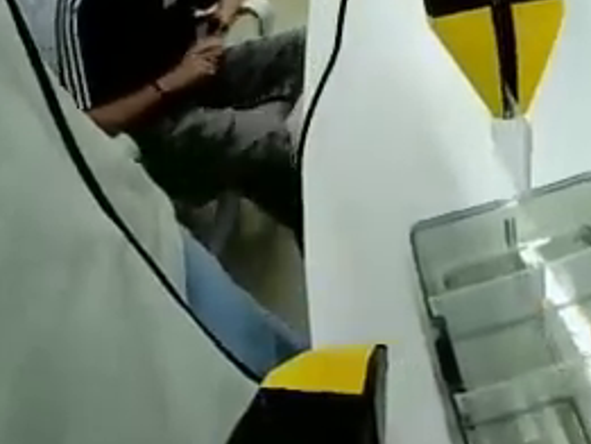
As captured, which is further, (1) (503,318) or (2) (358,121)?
(2) (358,121)

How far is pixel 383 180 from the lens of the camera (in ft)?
1.189

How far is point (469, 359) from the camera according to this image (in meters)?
0.246

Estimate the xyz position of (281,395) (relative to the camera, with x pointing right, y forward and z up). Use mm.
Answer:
(-5, 95, -35)

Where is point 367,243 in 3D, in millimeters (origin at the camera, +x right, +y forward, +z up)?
(50, 330, -15)

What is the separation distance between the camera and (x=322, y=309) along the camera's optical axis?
31.1 cm

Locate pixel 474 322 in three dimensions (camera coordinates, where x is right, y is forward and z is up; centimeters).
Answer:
(9.3, 24.5, -5.7)

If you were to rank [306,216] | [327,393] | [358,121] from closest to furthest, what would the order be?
[327,393]
[306,216]
[358,121]

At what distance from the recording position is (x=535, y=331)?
23.9 cm

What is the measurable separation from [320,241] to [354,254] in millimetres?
31

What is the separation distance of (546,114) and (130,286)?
32.5 cm

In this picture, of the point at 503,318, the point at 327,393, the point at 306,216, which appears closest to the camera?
the point at 327,393

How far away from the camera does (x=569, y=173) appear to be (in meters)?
0.293

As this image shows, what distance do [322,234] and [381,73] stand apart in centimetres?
20.0

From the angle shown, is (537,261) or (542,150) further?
(542,150)

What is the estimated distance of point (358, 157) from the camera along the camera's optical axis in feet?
1.277

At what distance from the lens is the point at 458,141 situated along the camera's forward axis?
0.357 meters

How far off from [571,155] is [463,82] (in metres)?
0.138

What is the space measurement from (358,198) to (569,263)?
17.7 cm

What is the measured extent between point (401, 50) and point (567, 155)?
0.763 ft

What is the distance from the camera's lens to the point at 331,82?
1.571 ft

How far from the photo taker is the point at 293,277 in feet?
4.424
